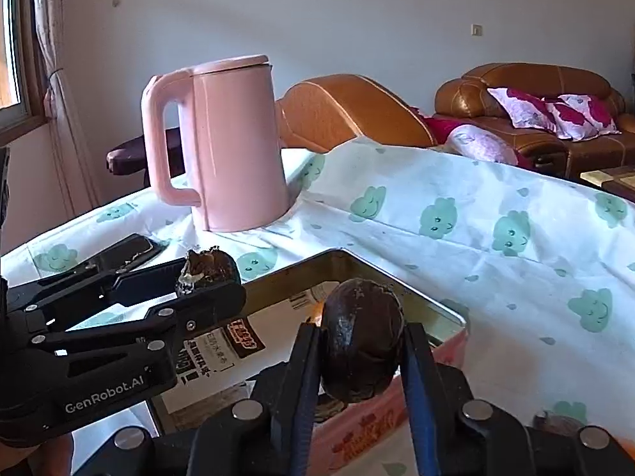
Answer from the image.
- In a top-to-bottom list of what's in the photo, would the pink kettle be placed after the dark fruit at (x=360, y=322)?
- No
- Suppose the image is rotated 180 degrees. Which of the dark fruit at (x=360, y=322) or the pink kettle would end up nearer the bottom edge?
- The pink kettle
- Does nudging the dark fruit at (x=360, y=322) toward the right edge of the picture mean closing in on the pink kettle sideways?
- No
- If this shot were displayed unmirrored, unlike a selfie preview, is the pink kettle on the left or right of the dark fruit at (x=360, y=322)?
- Left
